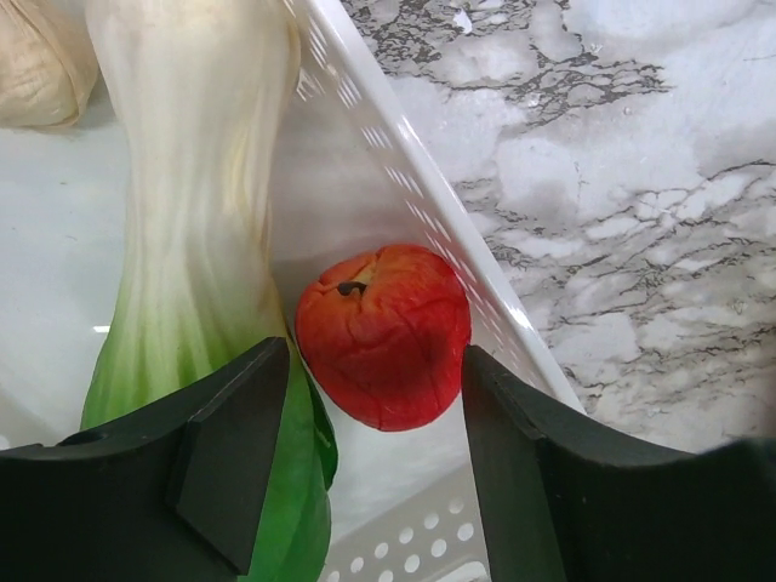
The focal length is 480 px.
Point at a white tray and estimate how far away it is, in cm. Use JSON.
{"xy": [357, 182], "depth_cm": 19.5}
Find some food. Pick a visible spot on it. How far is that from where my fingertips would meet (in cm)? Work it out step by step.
Where the fingertips would meet: at (370, 356), depth: about 14.9 cm
Food: at (383, 321), depth: about 15.5 cm
Forward = object depth - fingertip depth = 15.5 - 14.9 = 0.6 cm
Right of the fingertips: about 0.4 cm
Down from the fingertips: about -1.1 cm
Distance = sqrt(forward^2 + right^2 + down^2) = sqrt(0.6^2 + 0.4^2 + (-1.1)^2) = 1.3 cm
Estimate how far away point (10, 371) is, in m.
0.204
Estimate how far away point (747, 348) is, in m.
0.247
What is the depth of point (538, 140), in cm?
19.9
